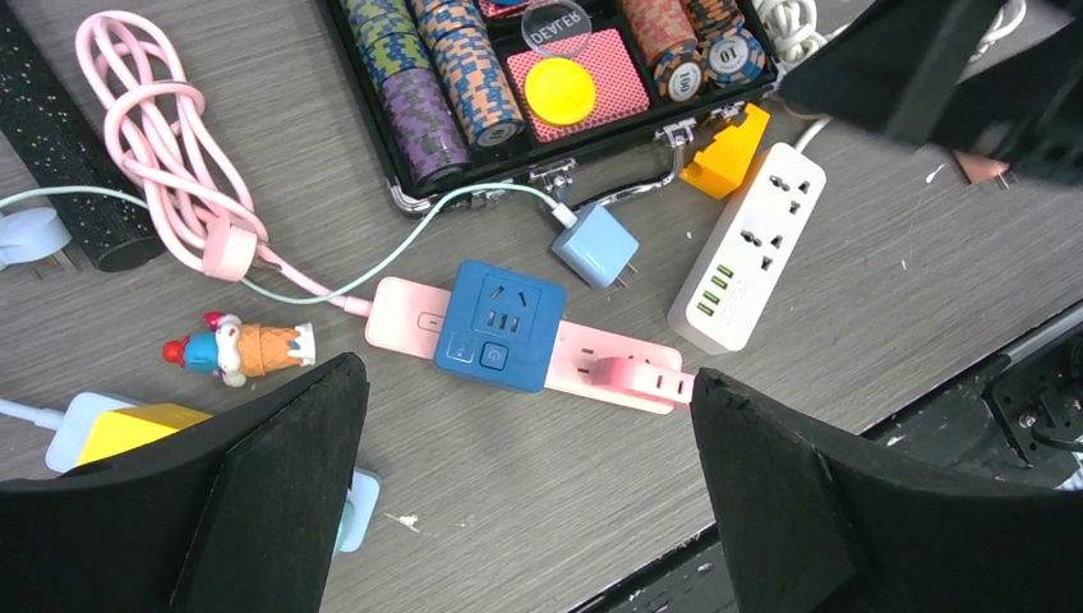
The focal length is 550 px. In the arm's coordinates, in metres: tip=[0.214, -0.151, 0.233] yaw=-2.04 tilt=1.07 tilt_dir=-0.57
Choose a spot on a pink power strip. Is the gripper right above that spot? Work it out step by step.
Pink power strip: pixel (614, 369)
Going straight down, the gripper lands at: (474, 398)
Gap right in the picture ≈ 0.071 m
Gap up in the picture ≈ 0.014 m
Picture right, in the arm's axes = (cos(yaw), sin(yaw)) = (cos(-2.04), sin(-2.04)) = (-0.452, -0.892)
Picture up, in the arm's axes = (-sin(yaw), cos(yaw)) = (0.892, -0.452)
Move = gap right × picture right + gap up × picture up = 0.071 × (-0.452, -0.892) + 0.014 × (0.892, -0.452) = (-0.020, -0.070) m
New position = tip + move = (0.214, -0.151) + (-0.020, -0.070) = (0.194, -0.221) m
Length of the move = √((-0.020)² + (-0.070)²) = 0.073 m
Lined up (within 0.02 m)? 0.073 ≥ 0.02, so no
